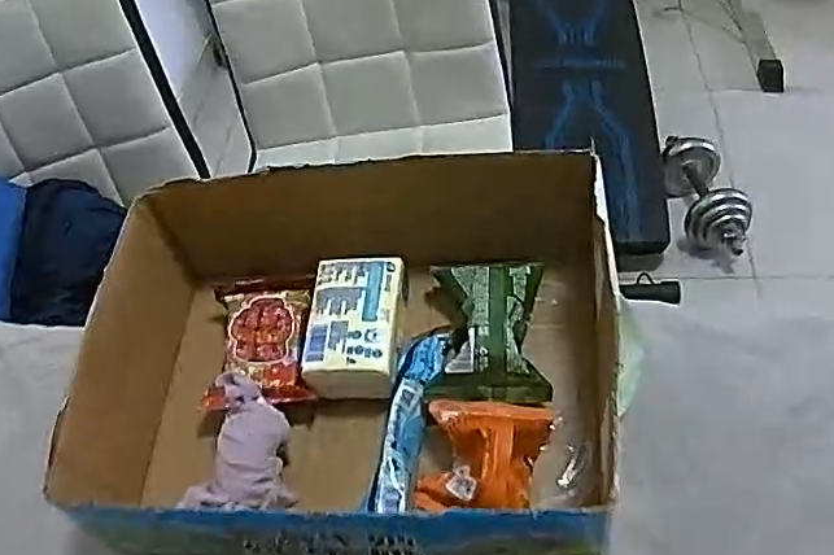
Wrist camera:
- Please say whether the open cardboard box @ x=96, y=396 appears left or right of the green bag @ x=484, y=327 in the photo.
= left
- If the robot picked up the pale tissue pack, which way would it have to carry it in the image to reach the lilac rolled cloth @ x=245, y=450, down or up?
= down
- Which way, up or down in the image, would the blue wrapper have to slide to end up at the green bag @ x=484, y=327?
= up
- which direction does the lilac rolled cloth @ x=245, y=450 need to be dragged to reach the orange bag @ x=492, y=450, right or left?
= right
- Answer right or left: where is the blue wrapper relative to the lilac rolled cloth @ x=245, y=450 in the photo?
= right
